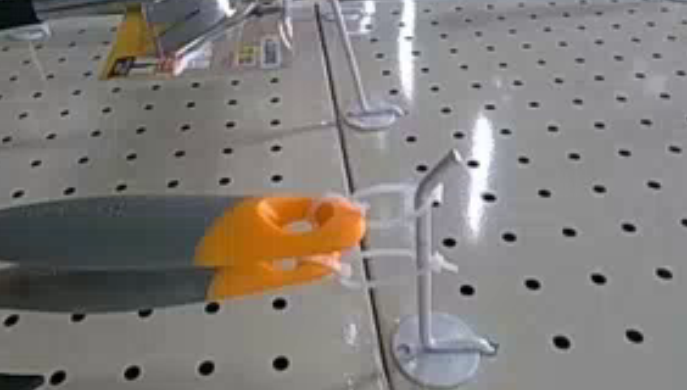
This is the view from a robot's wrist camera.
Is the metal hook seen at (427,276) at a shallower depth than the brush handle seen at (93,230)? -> no
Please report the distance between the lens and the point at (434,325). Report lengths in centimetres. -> 22.0 cm
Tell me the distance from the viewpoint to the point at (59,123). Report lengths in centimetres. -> 33.7 cm
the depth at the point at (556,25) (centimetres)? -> 44.8 cm
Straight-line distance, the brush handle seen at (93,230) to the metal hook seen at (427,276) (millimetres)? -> 103 mm
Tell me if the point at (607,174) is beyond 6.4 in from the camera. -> yes
